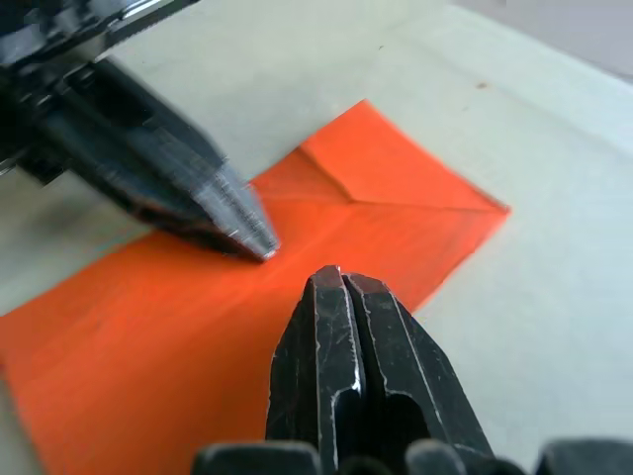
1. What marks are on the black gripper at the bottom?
It has pale scratches and worn edges.
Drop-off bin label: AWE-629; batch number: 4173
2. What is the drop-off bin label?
The drop-off bin label is AWE-629.
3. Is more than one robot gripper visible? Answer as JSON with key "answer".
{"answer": "yes"}
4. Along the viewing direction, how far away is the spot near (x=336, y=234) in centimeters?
Depth: 12.3 centimeters.
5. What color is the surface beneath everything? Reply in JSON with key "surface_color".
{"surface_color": "off-white"}
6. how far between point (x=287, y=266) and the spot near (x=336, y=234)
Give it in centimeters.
Best guess: 1.9 centimeters.
